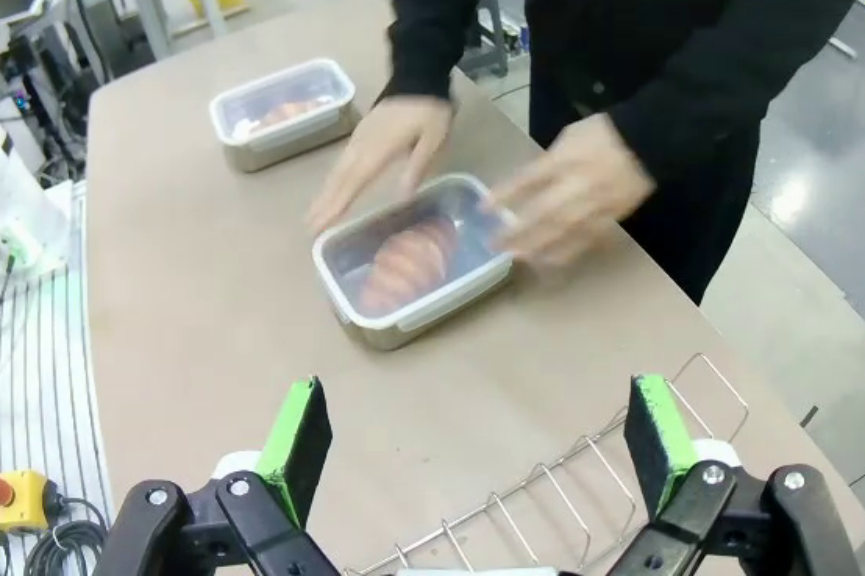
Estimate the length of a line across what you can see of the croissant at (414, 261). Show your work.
Physical size ≈ 10.2 cm
Endpoints: (364, 287), (455, 242)
Size in pixels = √((455 - 364)² + (287 - 242)²) = 102 px
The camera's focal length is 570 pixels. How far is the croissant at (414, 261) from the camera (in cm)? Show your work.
Depth = focal length · physical size / size in pixels = 570 · 10.2 / 102 = 57.0 cm
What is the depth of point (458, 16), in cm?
55.6
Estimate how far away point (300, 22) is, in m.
1.017
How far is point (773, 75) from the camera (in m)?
0.401
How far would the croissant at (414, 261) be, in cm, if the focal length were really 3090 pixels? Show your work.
Depth = focal length · physical size / size in pixels = 3090 · 10.2 / 102 = 309.0 cm
